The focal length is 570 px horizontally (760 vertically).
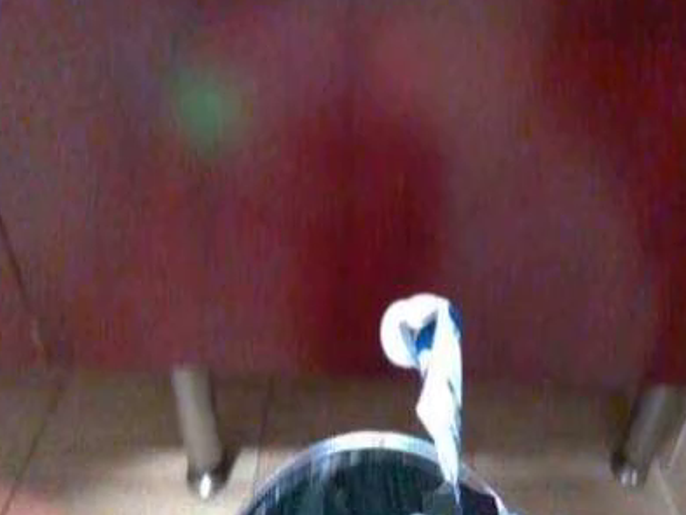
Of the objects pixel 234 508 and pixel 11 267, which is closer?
pixel 11 267

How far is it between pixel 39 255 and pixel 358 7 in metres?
0.349

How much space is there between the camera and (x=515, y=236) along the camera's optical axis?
1.780 feet

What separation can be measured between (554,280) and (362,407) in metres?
0.378

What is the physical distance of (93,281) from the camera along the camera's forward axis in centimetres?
58.8

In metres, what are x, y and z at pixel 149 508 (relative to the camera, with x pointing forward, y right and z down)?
(0.747, -0.243, 0.241)

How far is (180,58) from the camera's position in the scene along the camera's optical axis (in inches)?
19.32

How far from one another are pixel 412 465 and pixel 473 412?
0.420 m

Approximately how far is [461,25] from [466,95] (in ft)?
0.146

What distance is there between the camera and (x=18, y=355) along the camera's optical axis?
0.636 m

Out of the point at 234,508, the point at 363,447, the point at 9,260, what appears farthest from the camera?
the point at 234,508

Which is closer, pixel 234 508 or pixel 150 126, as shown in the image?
pixel 150 126

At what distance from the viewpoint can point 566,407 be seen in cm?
84.4

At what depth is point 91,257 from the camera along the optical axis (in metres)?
0.577

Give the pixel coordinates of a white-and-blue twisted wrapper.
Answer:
[432, 353]

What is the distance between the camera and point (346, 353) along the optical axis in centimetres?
61.5

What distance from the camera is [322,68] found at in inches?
19.15

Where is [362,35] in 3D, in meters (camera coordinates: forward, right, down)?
(0.472, 0.018, -0.132)
